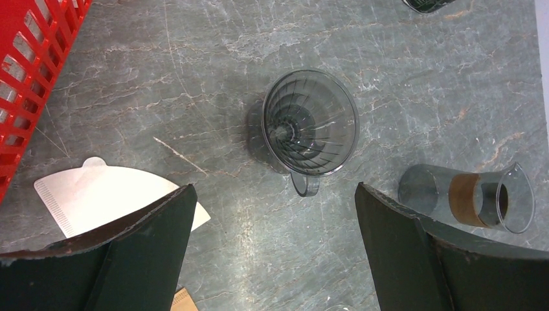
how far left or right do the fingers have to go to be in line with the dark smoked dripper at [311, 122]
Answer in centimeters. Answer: 3.9cm to the right
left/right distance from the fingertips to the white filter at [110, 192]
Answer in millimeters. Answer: 161mm to the left
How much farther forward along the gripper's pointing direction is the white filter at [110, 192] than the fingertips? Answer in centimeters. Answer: 6.4cm
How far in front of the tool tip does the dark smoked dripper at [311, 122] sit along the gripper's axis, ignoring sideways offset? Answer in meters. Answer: 0.154m
